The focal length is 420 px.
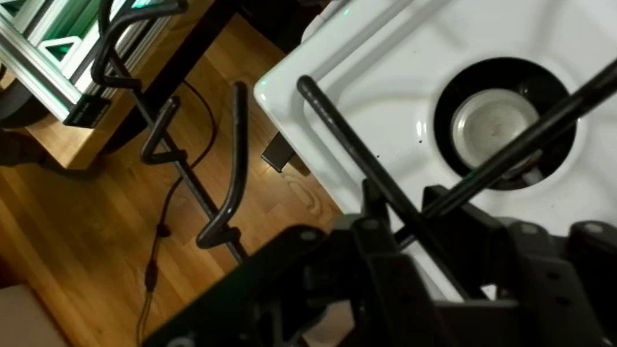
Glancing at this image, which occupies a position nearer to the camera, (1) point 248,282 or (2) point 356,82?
(1) point 248,282

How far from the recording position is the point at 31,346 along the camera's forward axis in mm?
1443

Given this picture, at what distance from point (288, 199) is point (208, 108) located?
40.1cm

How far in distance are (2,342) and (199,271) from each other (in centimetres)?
63.5

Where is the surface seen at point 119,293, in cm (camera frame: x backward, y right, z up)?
(-150.4, -65.2, -41.3)

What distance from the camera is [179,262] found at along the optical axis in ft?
4.717

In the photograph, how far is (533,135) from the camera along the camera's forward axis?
0.400 feet

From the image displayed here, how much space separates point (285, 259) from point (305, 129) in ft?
0.758

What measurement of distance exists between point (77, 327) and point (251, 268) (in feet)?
5.701

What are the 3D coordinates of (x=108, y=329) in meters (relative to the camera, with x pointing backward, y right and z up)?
(-1.519, -0.695, -0.544)

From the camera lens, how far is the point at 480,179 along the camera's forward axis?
134mm

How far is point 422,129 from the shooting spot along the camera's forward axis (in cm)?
33.0

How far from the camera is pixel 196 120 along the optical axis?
1.410 m

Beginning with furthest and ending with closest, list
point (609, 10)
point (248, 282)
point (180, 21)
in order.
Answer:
point (180, 21) > point (609, 10) > point (248, 282)

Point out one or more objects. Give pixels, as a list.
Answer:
- large black rectangular metal grate (369, 163)

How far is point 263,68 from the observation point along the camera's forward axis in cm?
134.0

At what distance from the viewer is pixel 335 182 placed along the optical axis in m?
0.324

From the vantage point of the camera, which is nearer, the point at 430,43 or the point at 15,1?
the point at 430,43
